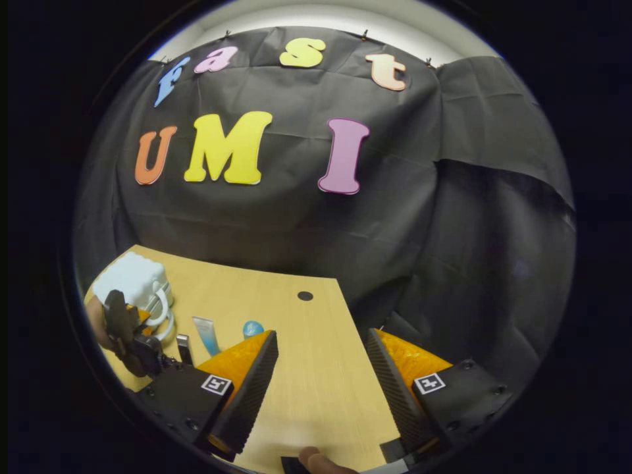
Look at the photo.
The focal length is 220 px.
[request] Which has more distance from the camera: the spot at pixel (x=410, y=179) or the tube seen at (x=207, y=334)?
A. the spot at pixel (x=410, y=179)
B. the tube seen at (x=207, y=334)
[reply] A. the spot at pixel (x=410, y=179)
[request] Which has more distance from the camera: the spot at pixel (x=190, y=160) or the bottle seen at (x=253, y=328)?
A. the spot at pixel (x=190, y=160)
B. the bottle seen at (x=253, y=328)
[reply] A. the spot at pixel (x=190, y=160)
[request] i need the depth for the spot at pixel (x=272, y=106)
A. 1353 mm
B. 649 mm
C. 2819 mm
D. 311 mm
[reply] B. 649 mm
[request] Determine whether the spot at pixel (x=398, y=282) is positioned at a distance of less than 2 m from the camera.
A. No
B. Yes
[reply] B. Yes
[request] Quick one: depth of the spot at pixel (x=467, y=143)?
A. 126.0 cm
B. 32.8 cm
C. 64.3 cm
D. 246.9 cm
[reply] C. 64.3 cm
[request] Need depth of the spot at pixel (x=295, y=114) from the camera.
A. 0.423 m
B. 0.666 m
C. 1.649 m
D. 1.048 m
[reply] B. 0.666 m
